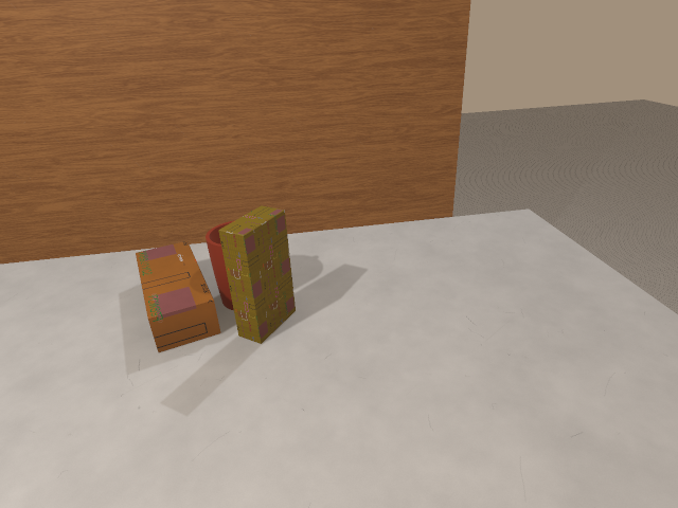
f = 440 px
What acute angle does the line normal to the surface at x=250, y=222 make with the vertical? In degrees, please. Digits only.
1

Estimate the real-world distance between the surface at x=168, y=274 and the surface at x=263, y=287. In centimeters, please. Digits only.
14.0

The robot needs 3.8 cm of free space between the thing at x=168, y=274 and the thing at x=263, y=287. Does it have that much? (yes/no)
No.

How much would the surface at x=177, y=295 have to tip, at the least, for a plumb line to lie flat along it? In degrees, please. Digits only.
90

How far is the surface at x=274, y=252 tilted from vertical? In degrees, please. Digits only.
0

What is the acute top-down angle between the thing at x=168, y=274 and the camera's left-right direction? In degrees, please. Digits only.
64

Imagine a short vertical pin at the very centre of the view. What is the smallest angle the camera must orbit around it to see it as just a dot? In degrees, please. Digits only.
62

